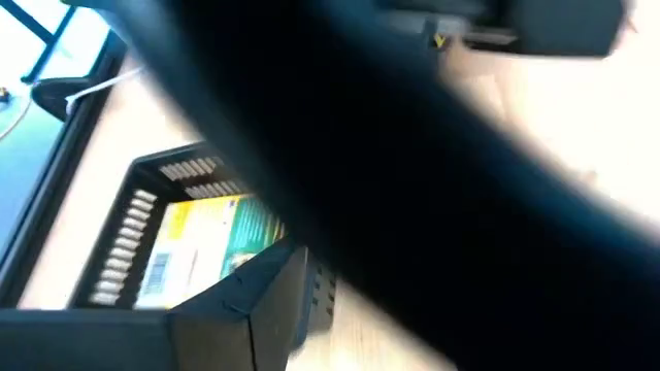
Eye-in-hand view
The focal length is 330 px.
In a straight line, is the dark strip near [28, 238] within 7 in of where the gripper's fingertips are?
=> No.
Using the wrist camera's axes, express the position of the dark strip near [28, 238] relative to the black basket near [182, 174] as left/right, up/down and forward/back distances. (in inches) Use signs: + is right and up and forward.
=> (-7.0, -2.3, 2.6)
